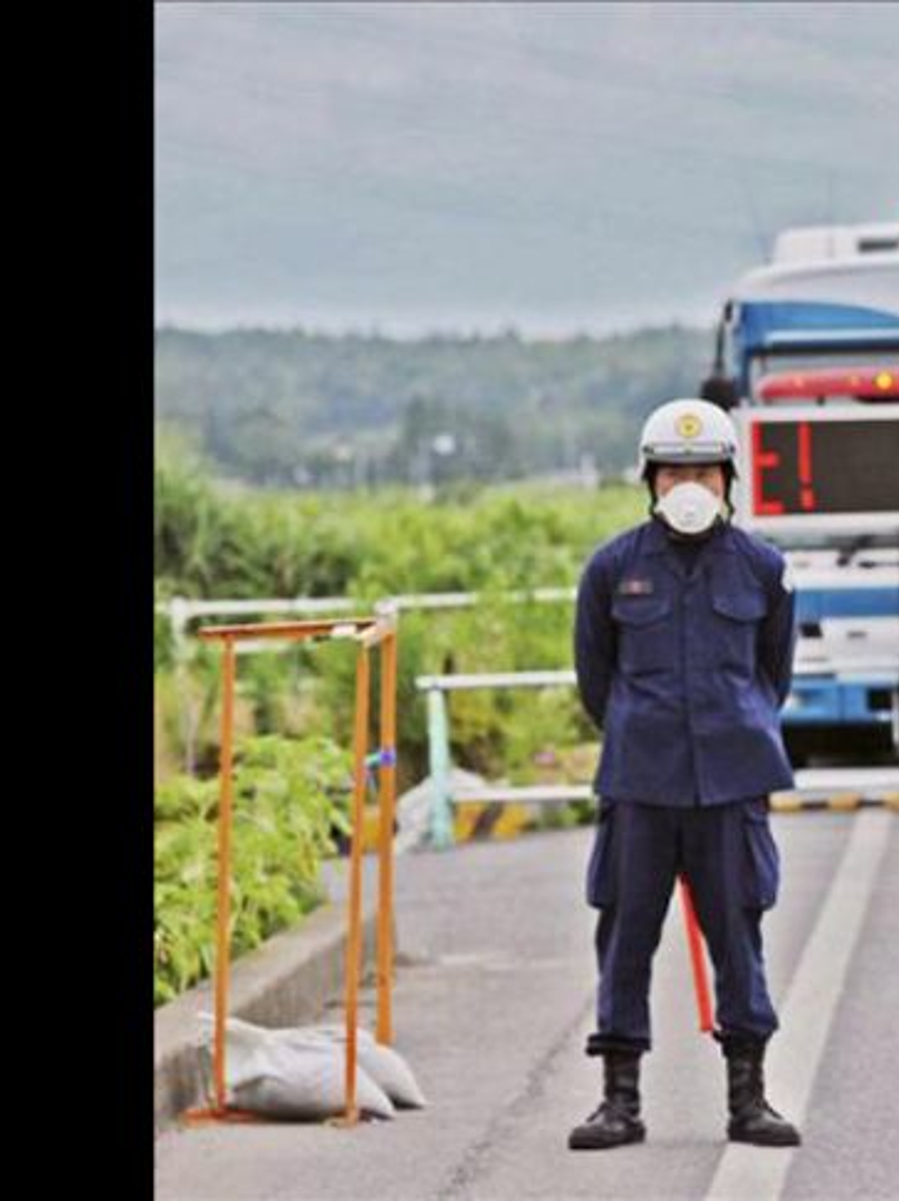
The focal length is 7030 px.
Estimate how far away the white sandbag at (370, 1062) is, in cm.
1923.6
